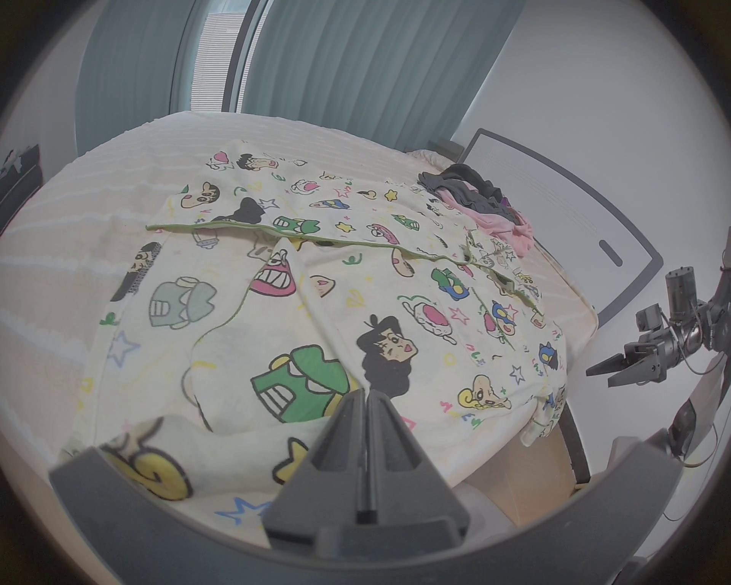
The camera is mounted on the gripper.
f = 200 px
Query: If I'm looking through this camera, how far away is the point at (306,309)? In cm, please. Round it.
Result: 13 cm
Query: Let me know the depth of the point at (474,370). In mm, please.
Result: 152 mm
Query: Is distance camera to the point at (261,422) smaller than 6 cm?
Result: Nope
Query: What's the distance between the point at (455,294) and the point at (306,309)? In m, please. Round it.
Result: 0.17 m
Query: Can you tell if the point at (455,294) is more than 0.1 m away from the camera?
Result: Yep
